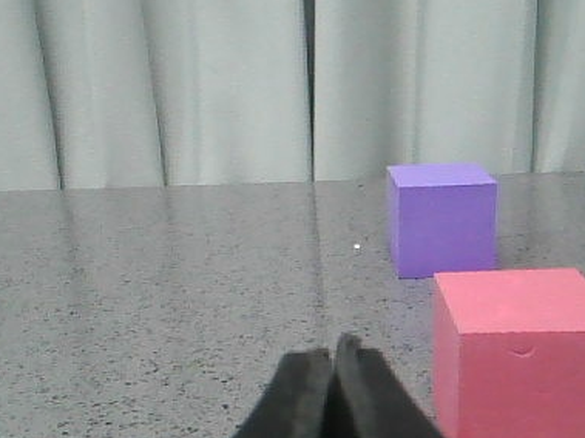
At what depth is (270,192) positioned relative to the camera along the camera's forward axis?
0.70m

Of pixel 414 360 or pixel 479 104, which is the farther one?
pixel 479 104

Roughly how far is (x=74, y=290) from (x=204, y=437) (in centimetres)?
20.1

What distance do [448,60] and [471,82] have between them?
0.098 feet

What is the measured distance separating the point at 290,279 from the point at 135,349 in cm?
11.9

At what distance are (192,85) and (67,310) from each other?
0.32 metres

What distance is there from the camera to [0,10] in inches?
26.75

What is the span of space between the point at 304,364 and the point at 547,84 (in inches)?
26.27

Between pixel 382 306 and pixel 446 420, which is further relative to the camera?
pixel 382 306

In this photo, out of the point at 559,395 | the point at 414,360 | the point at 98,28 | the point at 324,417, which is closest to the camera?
the point at 324,417

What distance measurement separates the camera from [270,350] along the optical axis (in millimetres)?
384

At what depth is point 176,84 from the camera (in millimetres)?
710

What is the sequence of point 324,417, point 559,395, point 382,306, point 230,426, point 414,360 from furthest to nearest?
1. point 382,306
2. point 414,360
3. point 230,426
4. point 559,395
5. point 324,417

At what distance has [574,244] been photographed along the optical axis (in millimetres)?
516

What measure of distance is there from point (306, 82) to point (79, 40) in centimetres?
20.9

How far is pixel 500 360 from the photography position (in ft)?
0.85

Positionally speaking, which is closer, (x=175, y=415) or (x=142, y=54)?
(x=175, y=415)

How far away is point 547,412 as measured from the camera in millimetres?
263

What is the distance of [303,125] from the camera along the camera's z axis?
2.335ft

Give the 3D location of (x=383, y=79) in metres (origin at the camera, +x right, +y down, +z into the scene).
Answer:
(0.086, -0.132, 0.711)

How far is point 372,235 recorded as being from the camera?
1.841 ft

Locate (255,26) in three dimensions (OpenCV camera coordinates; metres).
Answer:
(-0.033, -0.173, 0.687)

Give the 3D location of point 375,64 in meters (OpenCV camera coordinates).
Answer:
(0.078, -0.144, 0.703)
